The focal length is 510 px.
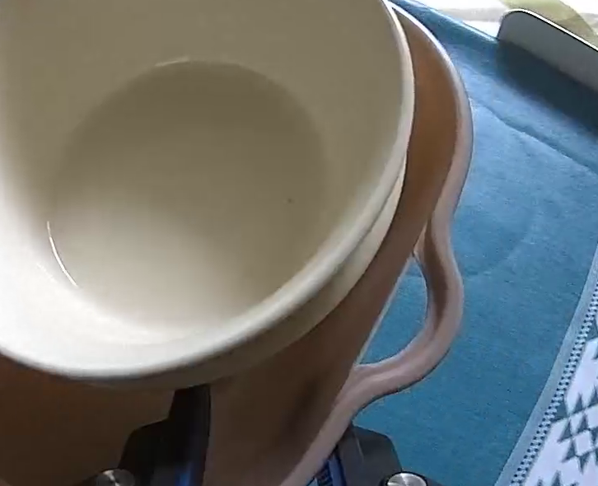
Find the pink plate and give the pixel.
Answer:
(279,439)

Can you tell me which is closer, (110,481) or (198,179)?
(110,481)

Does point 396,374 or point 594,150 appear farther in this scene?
point 594,150

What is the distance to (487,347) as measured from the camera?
0.244 m

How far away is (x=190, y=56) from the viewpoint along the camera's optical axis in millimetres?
137

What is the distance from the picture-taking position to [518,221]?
0.889 ft

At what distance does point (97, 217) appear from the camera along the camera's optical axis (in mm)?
128

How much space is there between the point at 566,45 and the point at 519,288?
0.560 ft

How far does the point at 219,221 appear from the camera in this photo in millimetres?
127

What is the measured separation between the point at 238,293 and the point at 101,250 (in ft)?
0.126

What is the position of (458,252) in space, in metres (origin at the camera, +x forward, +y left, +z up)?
(0.266, -0.087, -0.005)

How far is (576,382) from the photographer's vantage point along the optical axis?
23.2cm

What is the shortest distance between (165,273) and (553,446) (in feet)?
0.699

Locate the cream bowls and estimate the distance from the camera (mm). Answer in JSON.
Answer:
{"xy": [172, 159], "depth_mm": 133}

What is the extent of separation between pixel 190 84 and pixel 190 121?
0.039ft

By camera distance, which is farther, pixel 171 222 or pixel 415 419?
pixel 415 419

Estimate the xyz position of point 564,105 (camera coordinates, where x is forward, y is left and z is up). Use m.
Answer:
(0.300, -0.180, 0.093)

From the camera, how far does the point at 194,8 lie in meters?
0.127

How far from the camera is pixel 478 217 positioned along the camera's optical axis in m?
0.273
